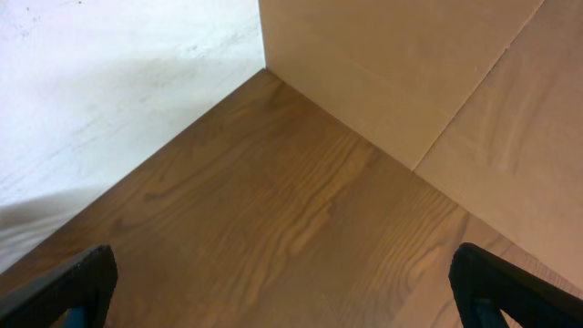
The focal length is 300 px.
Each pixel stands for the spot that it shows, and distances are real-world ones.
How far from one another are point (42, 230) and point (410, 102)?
2.201 feet

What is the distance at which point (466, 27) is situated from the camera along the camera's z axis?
1.070ft

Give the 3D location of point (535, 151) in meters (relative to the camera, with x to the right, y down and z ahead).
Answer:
(0.311, -0.014, 0.369)

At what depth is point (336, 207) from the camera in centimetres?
55.1

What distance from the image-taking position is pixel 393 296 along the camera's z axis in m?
0.479

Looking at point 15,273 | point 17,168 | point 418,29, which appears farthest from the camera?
point 15,273

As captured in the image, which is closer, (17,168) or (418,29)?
(418,29)

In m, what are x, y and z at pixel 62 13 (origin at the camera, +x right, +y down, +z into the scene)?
(-0.273, -0.180, 0.353)

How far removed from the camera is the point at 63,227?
21.61 inches

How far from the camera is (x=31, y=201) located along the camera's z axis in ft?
1.553

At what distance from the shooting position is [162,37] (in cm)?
47.1

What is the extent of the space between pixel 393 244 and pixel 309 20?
1.350 feet

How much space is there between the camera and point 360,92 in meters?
0.529

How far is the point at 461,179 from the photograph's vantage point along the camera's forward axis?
19.65 inches

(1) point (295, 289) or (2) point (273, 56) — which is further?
(2) point (273, 56)

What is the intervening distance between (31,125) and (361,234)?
531 millimetres

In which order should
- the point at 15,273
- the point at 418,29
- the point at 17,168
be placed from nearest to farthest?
1. the point at 418,29
2. the point at 17,168
3. the point at 15,273

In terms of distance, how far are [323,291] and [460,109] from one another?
34.6 centimetres

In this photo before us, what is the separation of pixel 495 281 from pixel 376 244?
46.5cm

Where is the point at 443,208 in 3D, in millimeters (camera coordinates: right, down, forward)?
(286, 84, 546)

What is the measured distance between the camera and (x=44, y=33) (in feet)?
1.155

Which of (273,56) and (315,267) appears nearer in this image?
(315,267)

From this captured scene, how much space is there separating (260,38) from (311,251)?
457 mm
